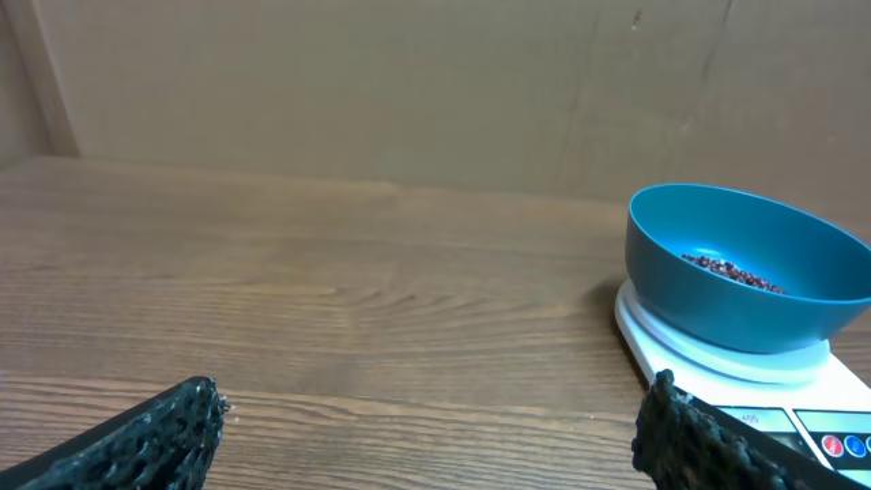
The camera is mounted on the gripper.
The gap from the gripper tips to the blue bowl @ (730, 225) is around forty centimetres.
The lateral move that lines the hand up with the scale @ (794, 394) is twenty-four centimetres right.
